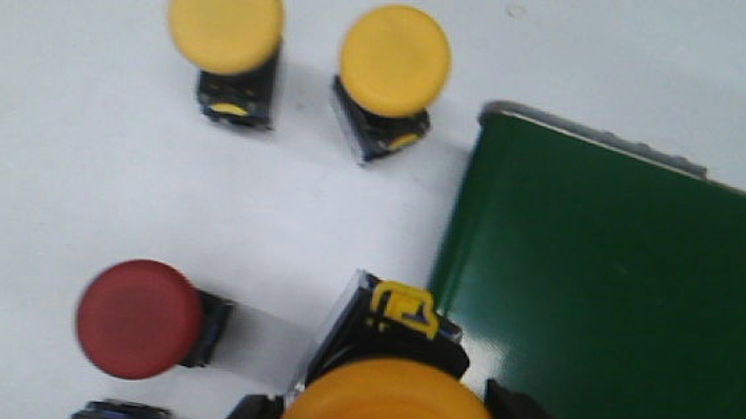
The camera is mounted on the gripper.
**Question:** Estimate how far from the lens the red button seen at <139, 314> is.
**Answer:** 20.5 cm

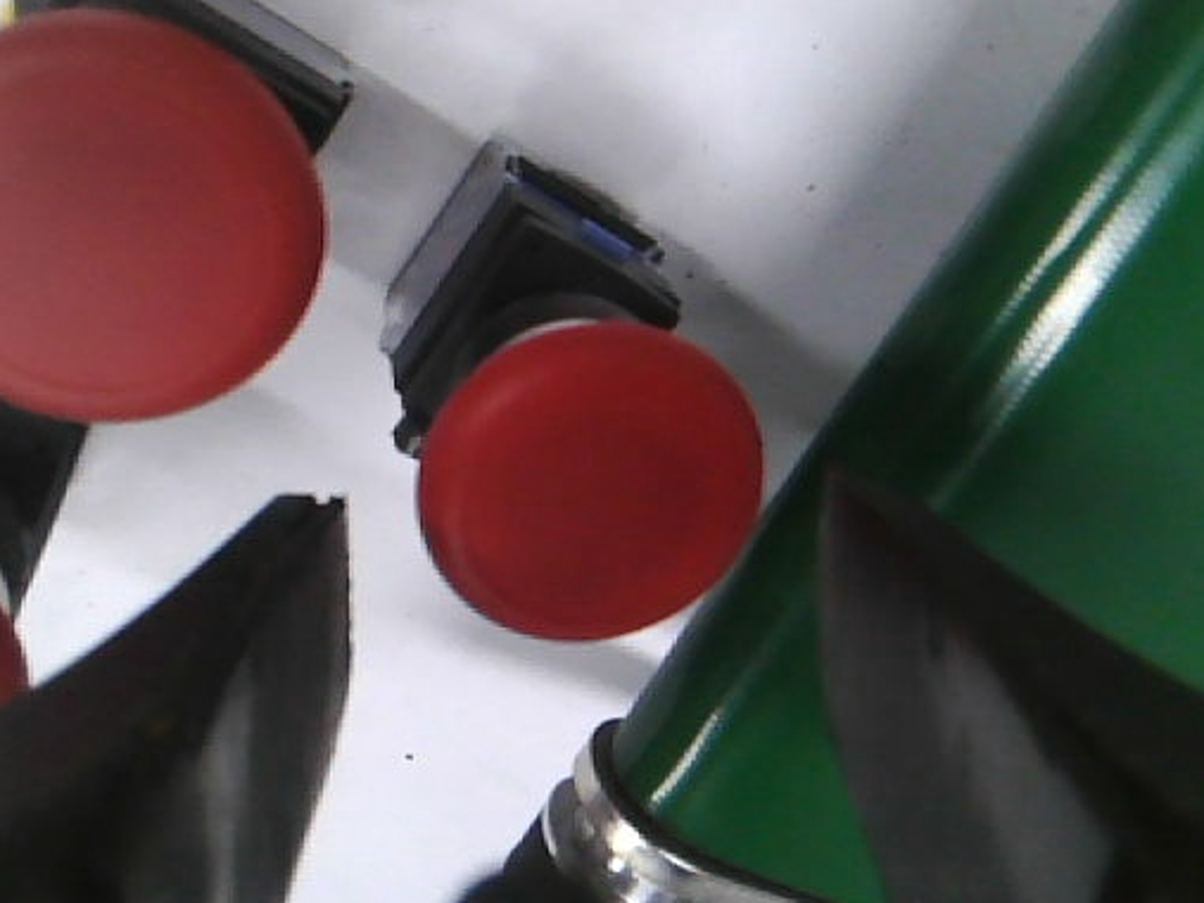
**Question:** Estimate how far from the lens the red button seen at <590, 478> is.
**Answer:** 12.3 cm

